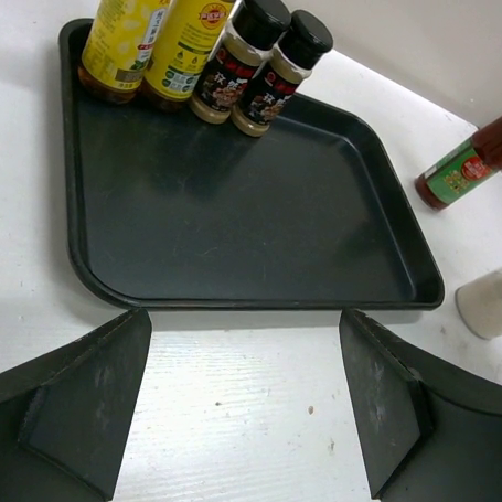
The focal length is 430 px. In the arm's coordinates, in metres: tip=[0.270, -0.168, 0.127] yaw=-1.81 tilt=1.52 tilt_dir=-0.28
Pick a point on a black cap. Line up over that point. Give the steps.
Black cap: pixel (307, 39)
Going straight down, the gripper lands at: (131, 409)
Error right in the picture ≈ 0.052 m
Error up in the picture ≈ 0.258 m
Picture right, in the arm's axes = (cos(yaw), sin(yaw)) = (cos(-1.81), sin(-1.81)) = (-0.237, -0.972)
Picture up, in the arm's axes = (-sin(yaw), cos(yaw)) = (0.972, -0.237)
Move = error right * picture right + error up * picture up = 0.052 * (-0.237, -0.972) + 0.258 * (0.972, -0.237) = (0.238, -0.112) m
Target = tip + move = (0.270, -0.168) + (0.238, -0.112) = (0.508, -0.280) m
Distance to move = sqrt(0.238^2 + (-0.112)^2) = 0.263 m
Lined up already (within 0.02 m)? 0.263 >= 0.02, so no
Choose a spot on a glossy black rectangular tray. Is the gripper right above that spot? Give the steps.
Glossy black rectangular tray: pixel (194, 214)
Going straight down, the gripper lands at: (131, 409)
Error right in the picture ≈ 0.020 m
Error up in the picture ≈ 0.145 m
Picture right, in the arm's axes = (cos(yaw), sin(yaw)) = (cos(-1.81), sin(-1.81)) = (-0.237, -0.972)
Picture up, in the arm's axes = (-sin(yaw), cos(yaw)) = (0.972, -0.237)
Move = error right * picture right + error up * picture up = 0.020 * (-0.237, -0.972) + 0.145 * (0.972, -0.237) = (0.136, -0.054) m
Target = tip + move = (0.270, -0.168) + (0.136, -0.054) = (0.406, -0.222) m
Distance to move = sqrt(0.136^2 + (-0.054)^2) = 0.146 m
Lined up (within 0.02 m)? 0.146 >= 0.02, so no
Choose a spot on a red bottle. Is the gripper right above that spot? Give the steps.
Red bottle: pixel (497, 143)
Going straight down, the gripper lands at: (131, 409)
Error right in the picture ≈ 0.312 m
Error up in the picture ≈ 0.308 m
Picture right, in the arm's axes = (cos(yaw), sin(yaw)) = (cos(-1.81), sin(-1.81)) = (-0.237, -0.972)
Picture up, in the arm's axes = (-sin(yaw), cos(yaw)) = (0.972, -0.237)
Move = error right * picture right + error up * picture up = 0.312 * (-0.237, -0.972) + 0.308 * (0.972, -0.237) = (0.225, -0.376) m
Target = tip + move = (0.270, -0.168) + (0.225, -0.376) = (0.495, -0.544) m
Distance to move = sqrt(0.225^2 + (-0.376)^2) = 0.438 m
Lined up (within 0.02 m)? 0.438 >= 0.02, so no
